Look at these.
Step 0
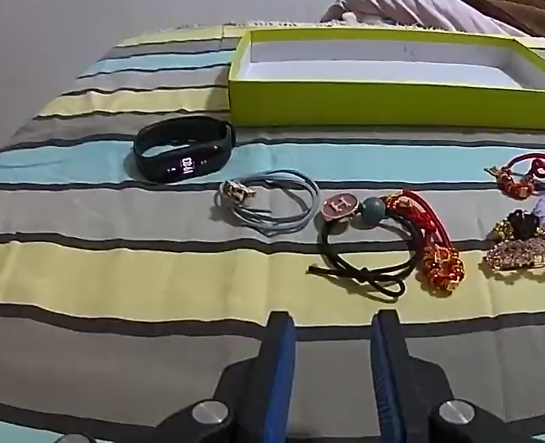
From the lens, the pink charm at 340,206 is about 23 centimeters away.
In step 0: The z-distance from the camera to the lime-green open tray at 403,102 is 30 centimeters.
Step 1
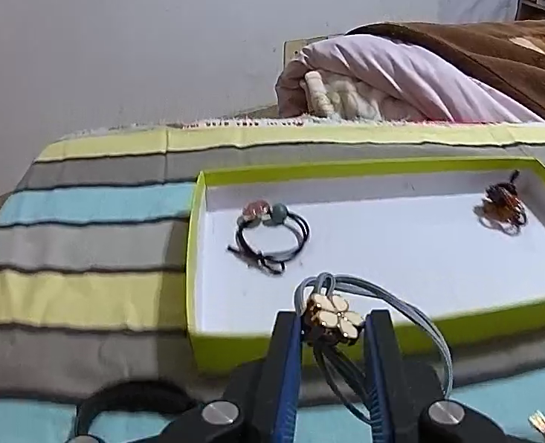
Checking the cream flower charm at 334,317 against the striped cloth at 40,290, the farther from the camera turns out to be the striped cloth.
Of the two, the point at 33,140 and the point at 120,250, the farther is the point at 33,140.
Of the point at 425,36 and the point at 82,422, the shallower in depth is the point at 82,422.
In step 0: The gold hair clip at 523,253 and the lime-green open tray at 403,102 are 15 centimeters apart.
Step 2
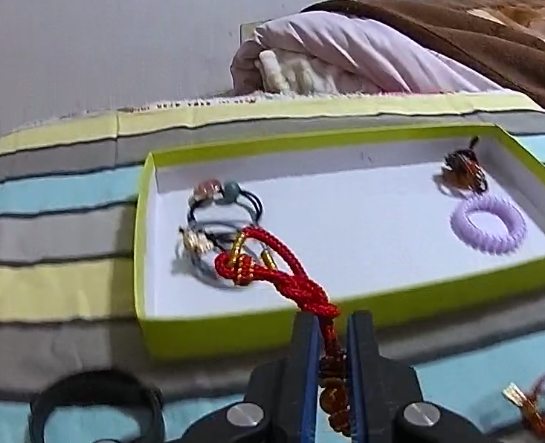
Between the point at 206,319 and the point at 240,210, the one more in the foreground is the point at 206,319.
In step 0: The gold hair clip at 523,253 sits 19 centimeters from the camera.
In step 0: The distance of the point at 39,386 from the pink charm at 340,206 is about 16 centimeters.
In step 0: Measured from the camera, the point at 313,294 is 19 centimeters away.
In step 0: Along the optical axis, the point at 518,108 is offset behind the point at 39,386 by 14 centimeters.
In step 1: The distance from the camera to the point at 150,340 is 24 centimeters.
